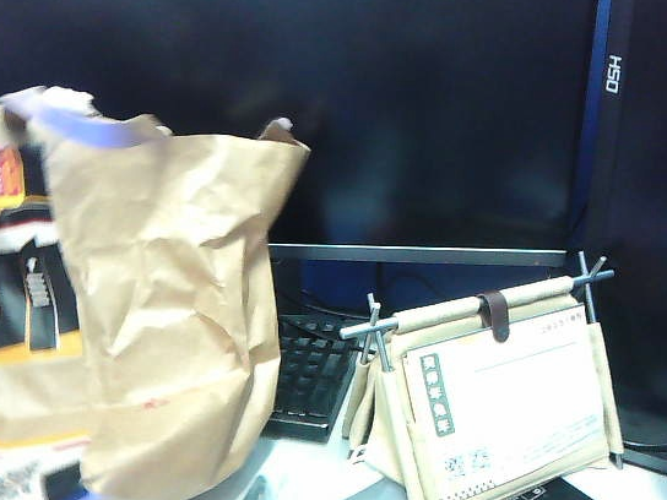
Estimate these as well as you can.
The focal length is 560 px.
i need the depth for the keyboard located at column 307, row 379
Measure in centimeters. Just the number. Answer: 53.1
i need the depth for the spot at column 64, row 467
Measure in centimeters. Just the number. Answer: 33.9
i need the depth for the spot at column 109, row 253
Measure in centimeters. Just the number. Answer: 36.1
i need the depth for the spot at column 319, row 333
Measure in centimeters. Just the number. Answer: 58.5
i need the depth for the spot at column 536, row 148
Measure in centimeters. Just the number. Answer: 51.1
